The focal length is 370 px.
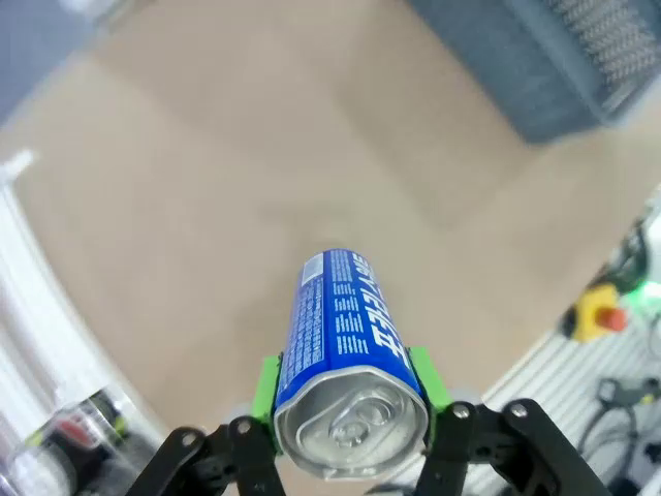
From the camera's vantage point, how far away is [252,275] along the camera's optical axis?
0.333 m

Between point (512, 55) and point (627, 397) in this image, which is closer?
point (512, 55)

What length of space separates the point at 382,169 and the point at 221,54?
0.672 feet

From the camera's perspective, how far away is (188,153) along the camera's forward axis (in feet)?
1.063

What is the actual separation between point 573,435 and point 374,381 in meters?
0.660

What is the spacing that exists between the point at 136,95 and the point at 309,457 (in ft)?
1.212

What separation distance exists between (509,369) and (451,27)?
0.370m

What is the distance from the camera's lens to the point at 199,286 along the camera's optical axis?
1.074ft

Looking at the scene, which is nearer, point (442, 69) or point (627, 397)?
point (442, 69)

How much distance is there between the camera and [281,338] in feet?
1.105

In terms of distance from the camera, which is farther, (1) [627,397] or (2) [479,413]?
(1) [627,397]

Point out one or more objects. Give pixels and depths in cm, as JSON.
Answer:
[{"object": "can", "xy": [341, 321], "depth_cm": 13.8}]

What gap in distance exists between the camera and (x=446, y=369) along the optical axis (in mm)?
356

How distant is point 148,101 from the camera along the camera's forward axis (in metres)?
0.318

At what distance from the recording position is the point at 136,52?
31.4 centimetres

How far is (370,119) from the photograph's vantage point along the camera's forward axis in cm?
34.4

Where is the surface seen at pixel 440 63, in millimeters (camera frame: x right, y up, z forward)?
(111, 220, 352)

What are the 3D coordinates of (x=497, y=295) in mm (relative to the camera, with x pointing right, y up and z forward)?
(165, -28, 361)
